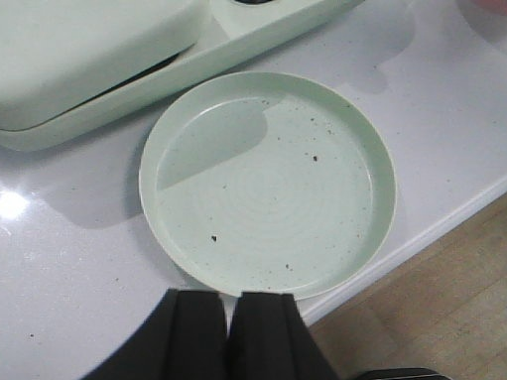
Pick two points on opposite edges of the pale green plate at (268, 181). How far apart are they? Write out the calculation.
Physical span ≈ 18.7 cm
Edge pixels: (139, 178), (395, 190)
Apparent span = sqrt((395 - 139)^2 + (190 - 178)^2) = 256 px
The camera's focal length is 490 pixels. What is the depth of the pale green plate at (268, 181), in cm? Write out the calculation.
Distance = focal length * physical span / apparent span = 490 * 18.7 / 256 = 35.8 cm
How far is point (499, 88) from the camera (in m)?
0.424
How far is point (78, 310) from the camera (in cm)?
33.0
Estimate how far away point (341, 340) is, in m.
1.072
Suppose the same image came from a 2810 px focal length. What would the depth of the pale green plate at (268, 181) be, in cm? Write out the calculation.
Distance = focal length * physical span / apparent span = 2810 * 18.7 / 256 = 205.3 cm
